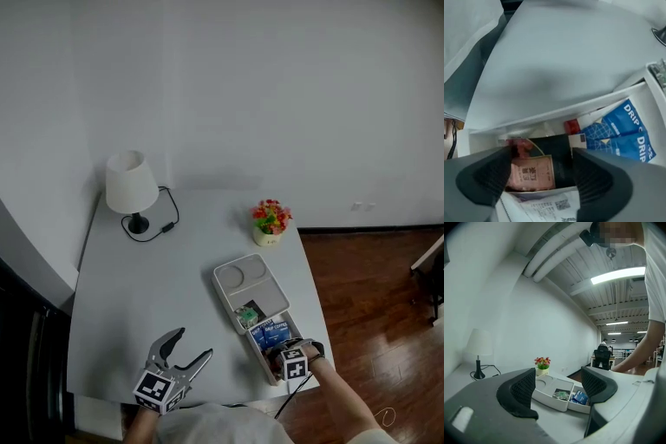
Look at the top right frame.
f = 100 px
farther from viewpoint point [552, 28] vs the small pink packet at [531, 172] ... Point [552, 28]
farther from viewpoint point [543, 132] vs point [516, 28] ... Point [516, 28]
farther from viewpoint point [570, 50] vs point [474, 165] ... Point [570, 50]
